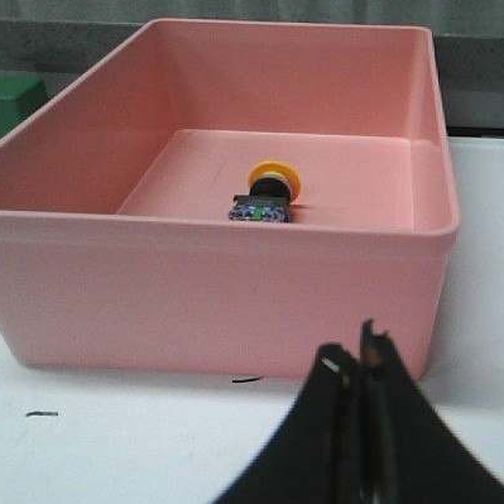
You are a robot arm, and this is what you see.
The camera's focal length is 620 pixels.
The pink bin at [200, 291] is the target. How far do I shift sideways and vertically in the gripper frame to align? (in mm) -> left 72, down 63
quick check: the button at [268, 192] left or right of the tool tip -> left
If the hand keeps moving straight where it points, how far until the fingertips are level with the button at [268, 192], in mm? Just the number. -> 311
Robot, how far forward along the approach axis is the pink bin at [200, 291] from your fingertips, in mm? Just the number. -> 163
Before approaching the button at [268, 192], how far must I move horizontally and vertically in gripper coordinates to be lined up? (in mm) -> left 59, down 63
